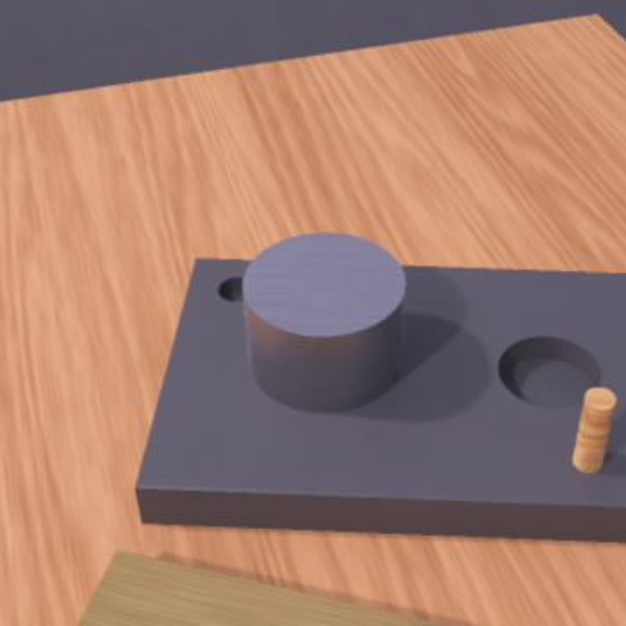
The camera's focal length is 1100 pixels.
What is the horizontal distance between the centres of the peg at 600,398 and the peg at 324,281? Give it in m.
0.074 m
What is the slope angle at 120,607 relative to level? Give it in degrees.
0°
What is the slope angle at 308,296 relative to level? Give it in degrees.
0°
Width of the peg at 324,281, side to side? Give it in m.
0.041 m
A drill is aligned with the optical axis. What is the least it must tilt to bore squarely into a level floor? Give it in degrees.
49°
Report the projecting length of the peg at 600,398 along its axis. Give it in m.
0.022 m
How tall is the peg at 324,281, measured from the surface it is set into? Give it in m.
0.026 m
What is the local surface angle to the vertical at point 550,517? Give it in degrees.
0°
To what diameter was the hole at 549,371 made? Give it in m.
0.027 m
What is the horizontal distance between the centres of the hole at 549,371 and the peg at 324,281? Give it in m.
0.059 m
